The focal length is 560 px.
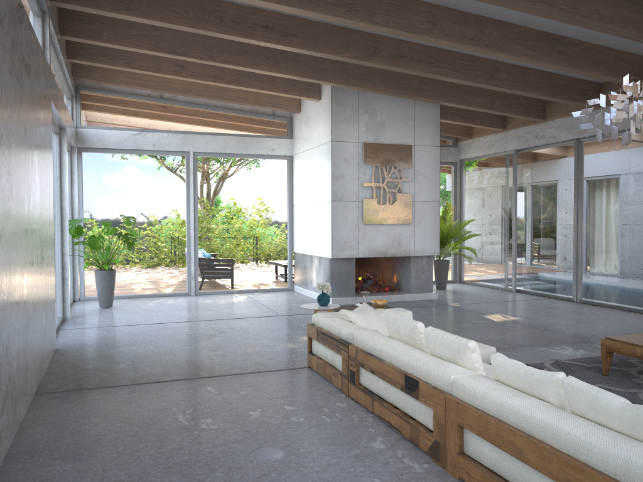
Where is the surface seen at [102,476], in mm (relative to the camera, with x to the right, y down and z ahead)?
(-1176, 1267, 2993)

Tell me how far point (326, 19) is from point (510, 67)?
3.41 metres

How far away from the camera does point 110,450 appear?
334cm

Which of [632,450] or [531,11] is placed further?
[531,11]

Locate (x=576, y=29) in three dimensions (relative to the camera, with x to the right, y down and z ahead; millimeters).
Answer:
(3062, -2541, 6696)

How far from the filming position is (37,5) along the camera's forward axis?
17.9ft

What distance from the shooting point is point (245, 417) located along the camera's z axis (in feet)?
12.8

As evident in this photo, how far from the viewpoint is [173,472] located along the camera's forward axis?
120 inches

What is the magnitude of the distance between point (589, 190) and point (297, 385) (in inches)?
264

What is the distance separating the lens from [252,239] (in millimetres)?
10840

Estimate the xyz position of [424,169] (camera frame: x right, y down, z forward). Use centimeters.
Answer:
(178, -124, 966)

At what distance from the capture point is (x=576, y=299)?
370 inches

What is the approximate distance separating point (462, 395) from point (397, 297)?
6.63 m

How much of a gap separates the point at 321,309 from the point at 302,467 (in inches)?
92.3

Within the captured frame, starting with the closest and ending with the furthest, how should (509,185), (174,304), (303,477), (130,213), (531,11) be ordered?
1. (303,477)
2. (531,11)
3. (174,304)
4. (130,213)
5. (509,185)

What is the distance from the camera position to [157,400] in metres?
4.27

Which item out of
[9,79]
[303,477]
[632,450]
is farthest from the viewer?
[9,79]

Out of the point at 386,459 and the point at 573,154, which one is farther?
the point at 573,154

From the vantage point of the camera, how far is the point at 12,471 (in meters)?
3.07

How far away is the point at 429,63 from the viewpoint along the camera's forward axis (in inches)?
299

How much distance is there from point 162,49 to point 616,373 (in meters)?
6.59

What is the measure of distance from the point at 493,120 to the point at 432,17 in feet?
16.0

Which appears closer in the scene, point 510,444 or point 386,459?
point 510,444
